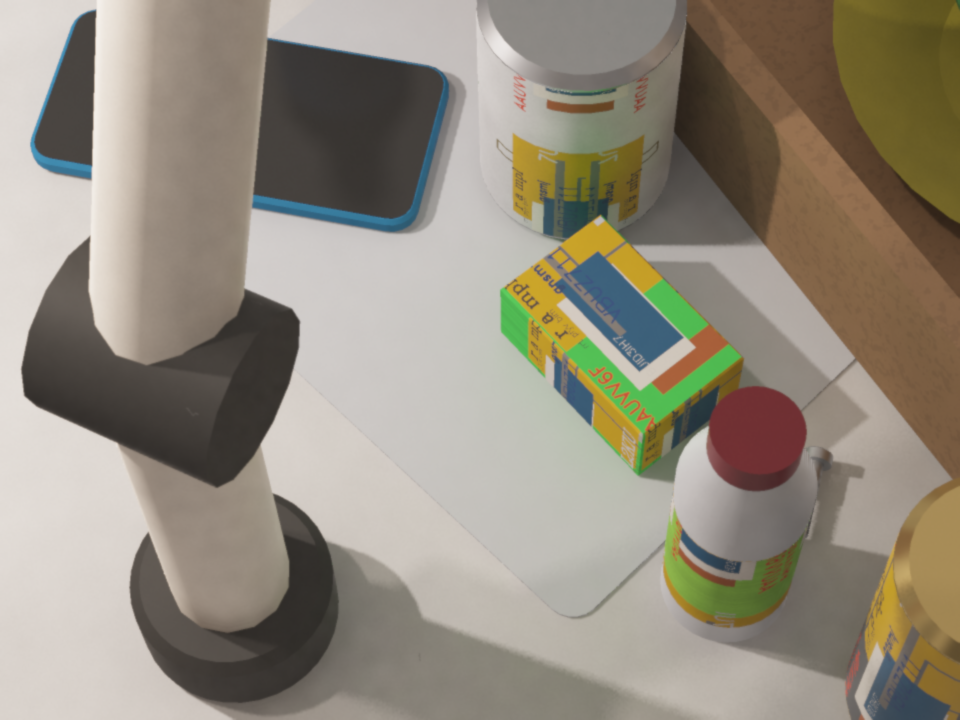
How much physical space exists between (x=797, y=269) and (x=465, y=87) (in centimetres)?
15.5

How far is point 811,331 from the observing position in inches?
33.56

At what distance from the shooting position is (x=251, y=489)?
686mm

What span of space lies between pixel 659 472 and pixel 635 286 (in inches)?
2.70

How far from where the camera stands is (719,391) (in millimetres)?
818

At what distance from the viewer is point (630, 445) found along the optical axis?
811mm

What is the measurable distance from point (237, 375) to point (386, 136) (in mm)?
300

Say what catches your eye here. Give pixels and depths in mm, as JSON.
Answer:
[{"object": "can", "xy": [577, 107], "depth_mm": 786}]

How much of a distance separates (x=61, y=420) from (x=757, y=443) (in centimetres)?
28.3

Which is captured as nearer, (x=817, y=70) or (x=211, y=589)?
(x=211, y=589)

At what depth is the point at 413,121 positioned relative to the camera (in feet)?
2.91

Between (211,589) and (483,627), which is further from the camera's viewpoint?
(483,627)

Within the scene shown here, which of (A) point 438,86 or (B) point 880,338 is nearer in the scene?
(B) point 880,338

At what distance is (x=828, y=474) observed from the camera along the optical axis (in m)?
0.83

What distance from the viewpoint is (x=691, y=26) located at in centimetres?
82.6

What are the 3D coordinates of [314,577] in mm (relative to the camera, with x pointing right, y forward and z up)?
(-57, 774, -74)

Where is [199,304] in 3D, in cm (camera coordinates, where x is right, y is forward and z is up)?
(-7.3, 59.1, 1.4)

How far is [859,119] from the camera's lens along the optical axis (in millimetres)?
863
